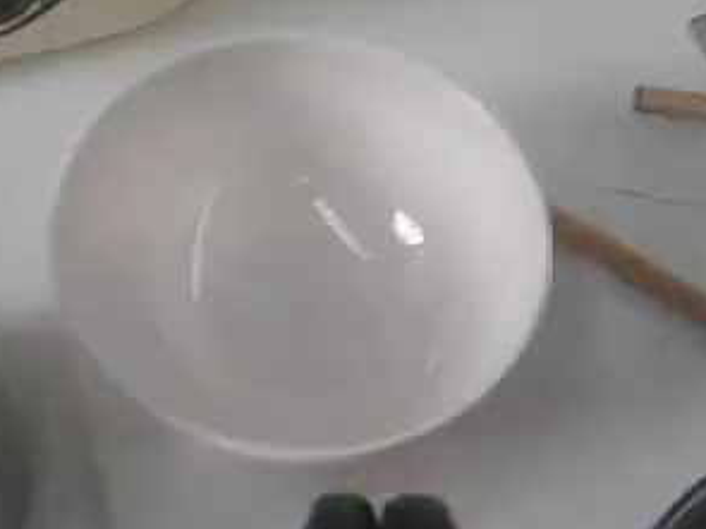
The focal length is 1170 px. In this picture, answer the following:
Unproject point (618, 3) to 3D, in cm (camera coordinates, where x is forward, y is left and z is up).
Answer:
(38.8, -8.7, 8.6)

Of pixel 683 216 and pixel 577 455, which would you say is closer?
pixel 577 455

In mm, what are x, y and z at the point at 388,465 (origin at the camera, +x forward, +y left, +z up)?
(298, -9, -51)

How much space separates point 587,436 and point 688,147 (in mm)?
105

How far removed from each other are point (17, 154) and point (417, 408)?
0.440 ft

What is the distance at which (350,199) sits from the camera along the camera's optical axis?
338 millimetres

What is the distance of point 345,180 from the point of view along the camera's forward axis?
1.112 feet

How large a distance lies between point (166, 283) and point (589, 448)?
4.73 inches

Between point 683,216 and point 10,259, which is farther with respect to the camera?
point 683,216

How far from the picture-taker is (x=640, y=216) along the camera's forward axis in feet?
1.130

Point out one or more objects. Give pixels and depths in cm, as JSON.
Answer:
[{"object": "white bowl", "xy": [300, 238], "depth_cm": 33.0}]

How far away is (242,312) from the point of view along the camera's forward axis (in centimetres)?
31.6

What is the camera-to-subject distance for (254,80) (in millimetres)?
313

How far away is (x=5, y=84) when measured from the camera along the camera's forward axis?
0.346 m

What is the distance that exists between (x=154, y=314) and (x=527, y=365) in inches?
3.95

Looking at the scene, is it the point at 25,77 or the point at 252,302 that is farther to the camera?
the point at 25,77

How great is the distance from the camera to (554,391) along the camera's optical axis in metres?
0.313

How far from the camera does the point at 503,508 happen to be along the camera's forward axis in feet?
0.967
